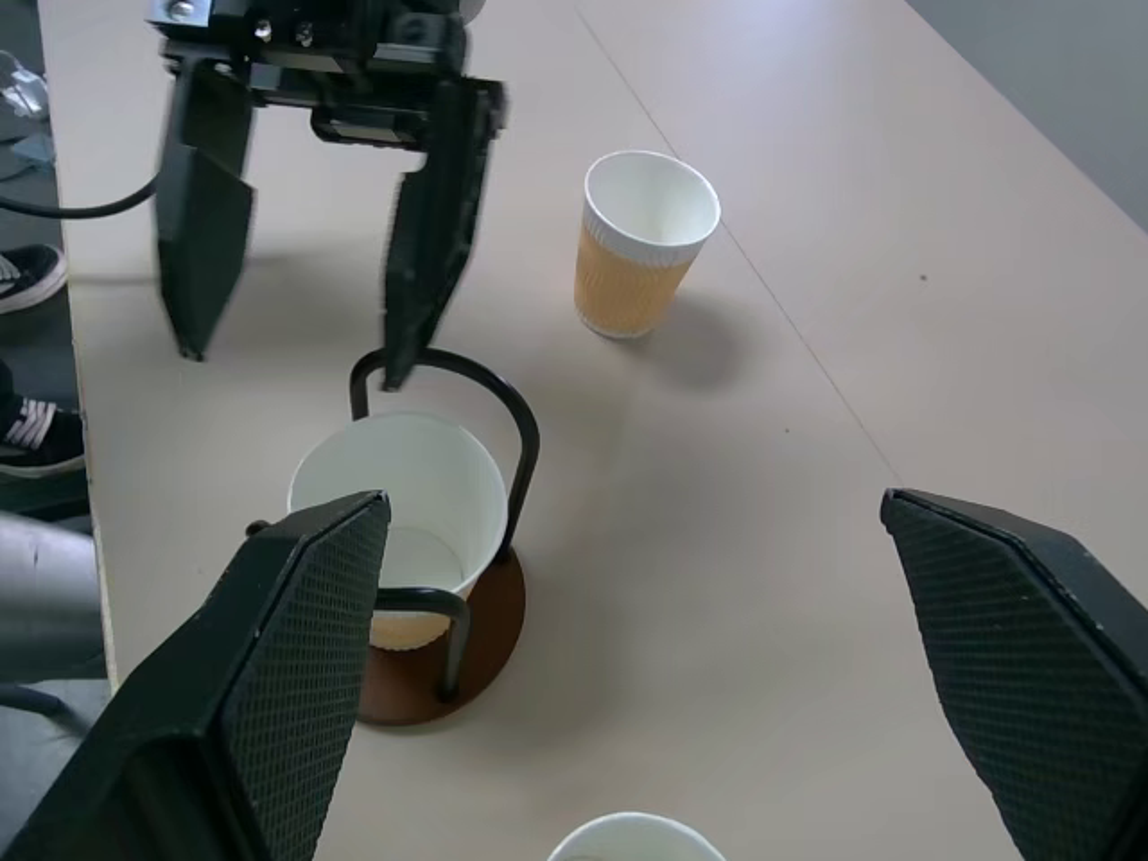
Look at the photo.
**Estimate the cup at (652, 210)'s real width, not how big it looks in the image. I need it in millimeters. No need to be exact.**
64 millimetres.

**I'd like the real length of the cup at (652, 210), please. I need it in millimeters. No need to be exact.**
97 millimetres.

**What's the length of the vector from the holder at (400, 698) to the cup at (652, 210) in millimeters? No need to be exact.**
276 millimetres.

